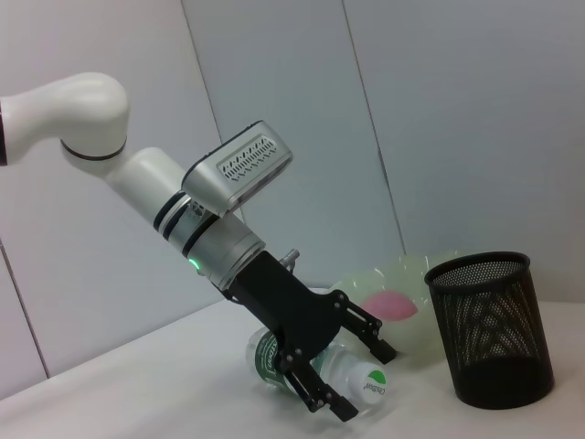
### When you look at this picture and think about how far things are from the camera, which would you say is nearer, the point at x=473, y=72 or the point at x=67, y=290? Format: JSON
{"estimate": "point at x=473, y=72"}

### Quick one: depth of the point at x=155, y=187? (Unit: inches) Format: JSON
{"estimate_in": 19.3}

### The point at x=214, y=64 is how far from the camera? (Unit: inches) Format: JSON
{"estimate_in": 37.9}

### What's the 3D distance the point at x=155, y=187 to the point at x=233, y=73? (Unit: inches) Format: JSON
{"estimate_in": 19.2}

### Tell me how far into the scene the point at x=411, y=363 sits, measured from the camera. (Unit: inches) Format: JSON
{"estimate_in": 21.9}

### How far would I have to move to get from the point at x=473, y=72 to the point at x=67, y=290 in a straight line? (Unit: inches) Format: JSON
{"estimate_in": 26.1}

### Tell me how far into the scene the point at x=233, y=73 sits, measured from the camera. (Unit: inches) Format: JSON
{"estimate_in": 36.6}

